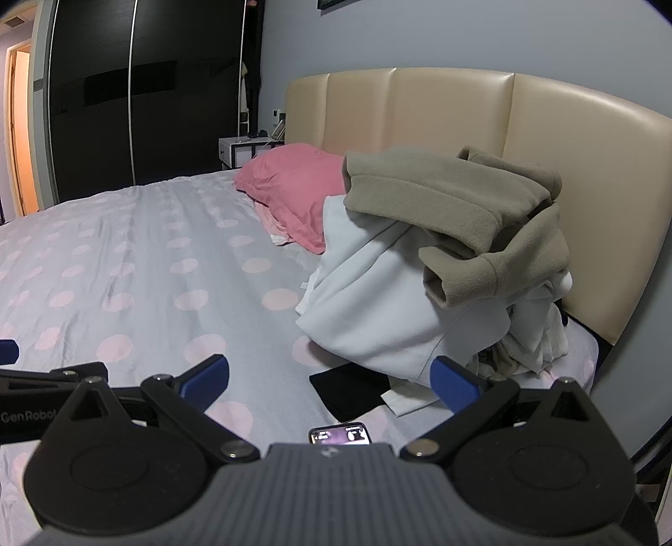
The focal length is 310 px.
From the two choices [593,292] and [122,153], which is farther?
[122,153]

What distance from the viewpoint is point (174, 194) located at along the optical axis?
49.14 inches

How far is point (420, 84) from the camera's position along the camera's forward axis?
868 millimetres

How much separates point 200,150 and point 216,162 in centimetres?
19.3

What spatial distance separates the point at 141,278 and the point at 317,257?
0.457 meters

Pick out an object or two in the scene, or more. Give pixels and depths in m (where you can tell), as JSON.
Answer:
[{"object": "smartphone", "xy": [340, 435]}, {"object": "pink pillow", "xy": [294, 189], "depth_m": 0.967}, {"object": "pale white garment", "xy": [378, 303], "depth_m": 0.477}, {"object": "beige padded headboard", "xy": [420, 114], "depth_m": 0.908}, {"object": "black cloth", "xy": [353, 389], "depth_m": 0.476}, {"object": "tan fleece garment", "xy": [454, 210], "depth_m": 0.450}]

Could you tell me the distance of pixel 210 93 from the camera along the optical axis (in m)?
2.219

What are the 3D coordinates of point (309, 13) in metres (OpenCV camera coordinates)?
(-0.145, -1.699, 1.434)

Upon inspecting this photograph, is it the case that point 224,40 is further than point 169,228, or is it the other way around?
point 224,40

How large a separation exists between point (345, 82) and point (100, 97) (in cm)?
217.1

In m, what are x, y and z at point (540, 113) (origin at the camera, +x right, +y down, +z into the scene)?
(0.521, -0.429, 0.578)

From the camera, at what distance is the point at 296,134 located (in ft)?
5.447

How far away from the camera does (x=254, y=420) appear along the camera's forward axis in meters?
0.403

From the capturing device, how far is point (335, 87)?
1.251 metres

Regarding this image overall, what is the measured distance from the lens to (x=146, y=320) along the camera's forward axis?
54.9 cm

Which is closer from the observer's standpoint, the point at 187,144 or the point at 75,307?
the point at 75,307

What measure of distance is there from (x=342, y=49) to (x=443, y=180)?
131.1 centimetres

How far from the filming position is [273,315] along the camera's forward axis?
0.603 meters
